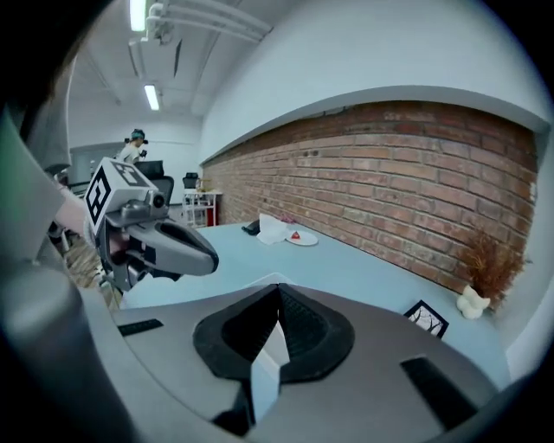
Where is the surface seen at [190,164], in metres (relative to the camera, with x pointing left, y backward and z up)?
(2.778, -3.454, 1.735)

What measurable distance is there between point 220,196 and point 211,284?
2236 mm

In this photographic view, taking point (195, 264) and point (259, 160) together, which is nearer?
point (195, 264)

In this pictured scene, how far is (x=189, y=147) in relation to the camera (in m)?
3.325

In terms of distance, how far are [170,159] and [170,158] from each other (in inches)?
1.58

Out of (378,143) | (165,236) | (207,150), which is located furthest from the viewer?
(207,150)

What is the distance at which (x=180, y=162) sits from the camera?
10.821ft

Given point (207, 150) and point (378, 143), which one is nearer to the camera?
point (378, 143)

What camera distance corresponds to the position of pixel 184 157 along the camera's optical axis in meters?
3.335

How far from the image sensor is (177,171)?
3.304 m

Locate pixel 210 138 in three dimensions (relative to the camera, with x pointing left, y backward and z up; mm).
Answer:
(1353, -2180, 1638)

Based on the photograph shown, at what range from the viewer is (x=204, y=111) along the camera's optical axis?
9.700ft

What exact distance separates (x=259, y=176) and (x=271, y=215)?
392 mm

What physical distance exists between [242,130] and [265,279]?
132.0 cm

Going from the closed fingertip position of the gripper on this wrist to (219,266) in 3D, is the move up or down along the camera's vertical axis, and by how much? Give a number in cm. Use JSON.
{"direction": "down", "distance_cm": 8.3}

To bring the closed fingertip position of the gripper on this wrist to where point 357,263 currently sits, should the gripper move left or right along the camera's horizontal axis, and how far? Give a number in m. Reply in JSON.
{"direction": "right", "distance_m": 0.305}

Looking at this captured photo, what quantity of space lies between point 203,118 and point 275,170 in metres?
4.248

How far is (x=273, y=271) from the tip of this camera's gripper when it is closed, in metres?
0.273

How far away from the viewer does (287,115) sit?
666 mm

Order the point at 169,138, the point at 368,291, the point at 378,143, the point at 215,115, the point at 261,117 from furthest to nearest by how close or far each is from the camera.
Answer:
the point at 169,138
the point at 215,115
the point at 261,117
the point at 378,143
the point at 368,291

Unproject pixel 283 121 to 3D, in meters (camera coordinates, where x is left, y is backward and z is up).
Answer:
(-0.031, -0.750, 0.658)

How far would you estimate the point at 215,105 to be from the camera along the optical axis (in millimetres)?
2046

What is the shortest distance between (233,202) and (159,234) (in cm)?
170.9

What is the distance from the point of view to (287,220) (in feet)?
2.721

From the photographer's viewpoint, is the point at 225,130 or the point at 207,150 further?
the point at 207,150

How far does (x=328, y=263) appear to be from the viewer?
1.390 ft

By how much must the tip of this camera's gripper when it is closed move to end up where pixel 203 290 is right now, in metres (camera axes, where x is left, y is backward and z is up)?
(0.167, -0.152, -0.110)
